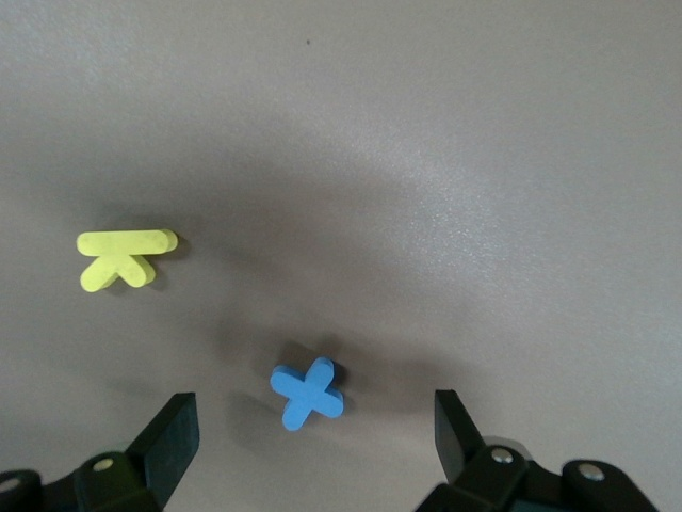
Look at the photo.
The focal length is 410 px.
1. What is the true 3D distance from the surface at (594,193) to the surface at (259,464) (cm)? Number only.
16.7
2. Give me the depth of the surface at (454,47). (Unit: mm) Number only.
148
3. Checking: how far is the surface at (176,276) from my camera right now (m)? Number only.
0.156
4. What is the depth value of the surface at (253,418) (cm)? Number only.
16.2
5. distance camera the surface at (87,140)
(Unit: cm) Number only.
15.0
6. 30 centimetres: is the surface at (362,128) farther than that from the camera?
no
